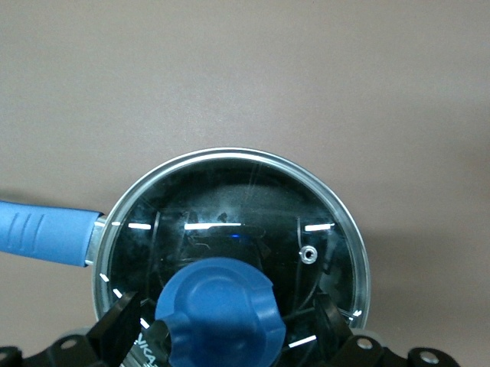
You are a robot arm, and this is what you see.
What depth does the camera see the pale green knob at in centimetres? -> not in view
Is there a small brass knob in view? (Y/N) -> N
